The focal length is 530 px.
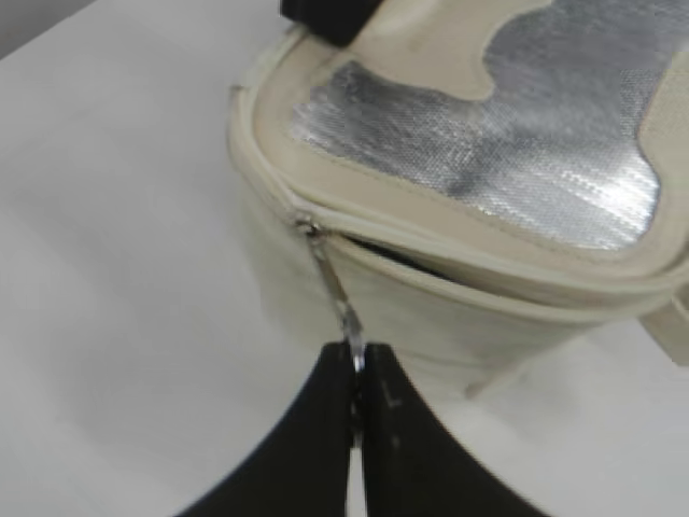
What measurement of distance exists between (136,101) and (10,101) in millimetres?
84

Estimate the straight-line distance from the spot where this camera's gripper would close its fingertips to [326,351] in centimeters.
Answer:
1.2

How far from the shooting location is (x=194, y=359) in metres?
0.26

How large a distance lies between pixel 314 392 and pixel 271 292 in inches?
7.03

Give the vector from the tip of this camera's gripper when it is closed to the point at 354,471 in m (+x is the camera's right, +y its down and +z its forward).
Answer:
(0.002, 0.070, 0.115)

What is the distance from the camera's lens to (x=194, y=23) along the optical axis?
0.39 meters

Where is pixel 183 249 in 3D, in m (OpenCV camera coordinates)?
(-0.089, 0.005, 0.293)

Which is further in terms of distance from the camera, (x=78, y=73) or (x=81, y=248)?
(x=78, y=73)

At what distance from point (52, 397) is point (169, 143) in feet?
0.52

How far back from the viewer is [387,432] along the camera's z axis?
0.08 m

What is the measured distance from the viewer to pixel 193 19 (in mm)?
388

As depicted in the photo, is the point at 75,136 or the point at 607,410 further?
the point at 75,136

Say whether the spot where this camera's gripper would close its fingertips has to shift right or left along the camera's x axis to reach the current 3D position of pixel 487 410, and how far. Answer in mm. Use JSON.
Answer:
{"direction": "right", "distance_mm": 63}

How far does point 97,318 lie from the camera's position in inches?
10.76

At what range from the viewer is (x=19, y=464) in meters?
0.24

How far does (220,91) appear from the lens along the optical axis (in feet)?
1.15

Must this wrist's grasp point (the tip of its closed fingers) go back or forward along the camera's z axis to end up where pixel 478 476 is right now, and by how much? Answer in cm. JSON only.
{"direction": "back", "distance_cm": 5.0}

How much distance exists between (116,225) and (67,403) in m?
0.10

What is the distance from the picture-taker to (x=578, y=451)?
0.24 meters

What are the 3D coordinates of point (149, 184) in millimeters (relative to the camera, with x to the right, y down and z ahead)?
(-116, -33, 315)

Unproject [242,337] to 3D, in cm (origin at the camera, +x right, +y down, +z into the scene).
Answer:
(-5.1, 4.9, 26.6)

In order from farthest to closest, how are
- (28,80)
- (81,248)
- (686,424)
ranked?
(28,80) > (81,248) > (686,424)

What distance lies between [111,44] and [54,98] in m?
0.06

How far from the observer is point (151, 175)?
0.32 m

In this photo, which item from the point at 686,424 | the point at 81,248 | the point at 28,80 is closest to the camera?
the point at 686,424

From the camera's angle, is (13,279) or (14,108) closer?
(13,279)

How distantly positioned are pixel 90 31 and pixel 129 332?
0.24m
